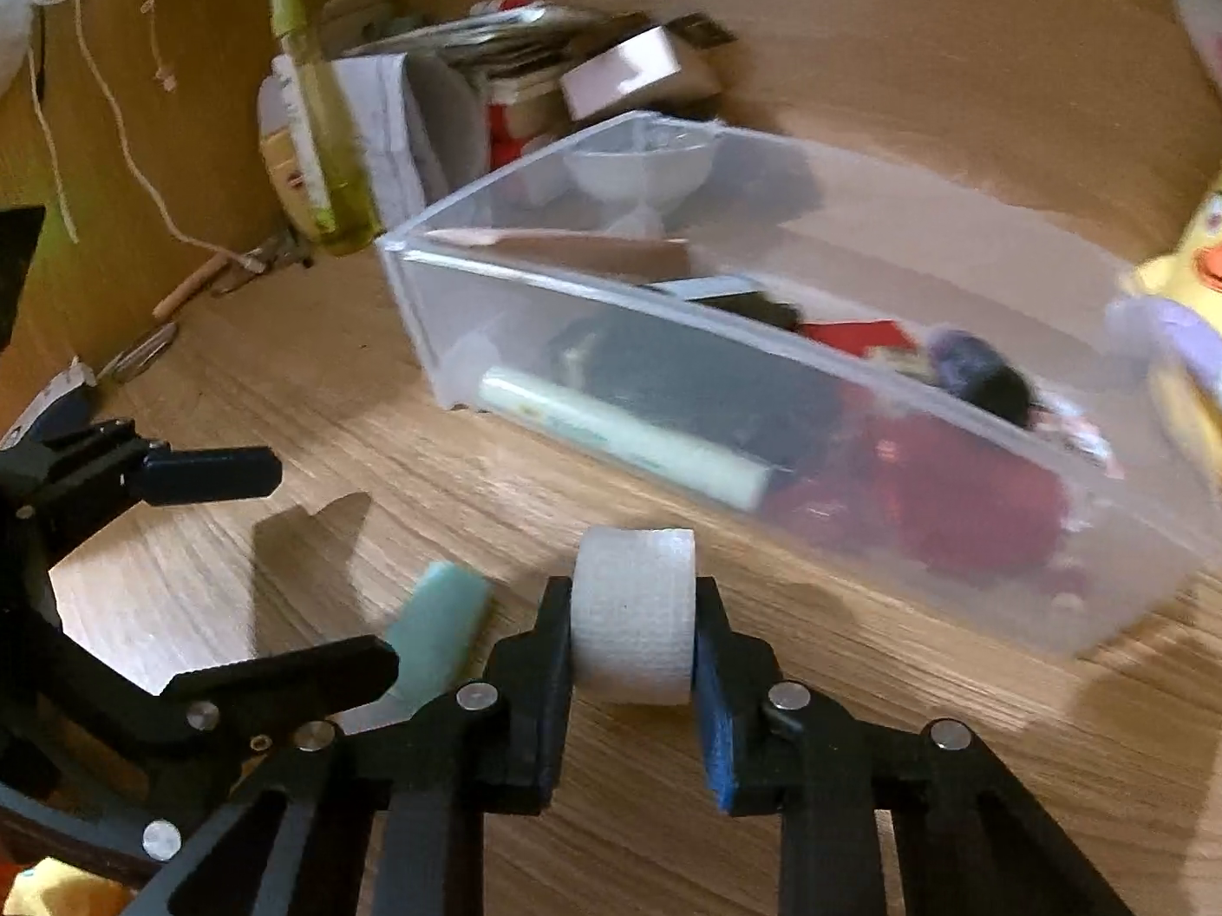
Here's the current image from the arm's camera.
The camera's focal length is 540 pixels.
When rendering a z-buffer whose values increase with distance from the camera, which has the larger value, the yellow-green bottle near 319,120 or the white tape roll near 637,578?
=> The yellow-green bottle.
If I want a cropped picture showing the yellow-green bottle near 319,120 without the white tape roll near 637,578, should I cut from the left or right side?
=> Right.
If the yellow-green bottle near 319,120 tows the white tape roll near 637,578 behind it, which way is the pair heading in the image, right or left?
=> Left.
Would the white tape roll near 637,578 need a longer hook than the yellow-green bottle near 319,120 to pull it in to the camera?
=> No.
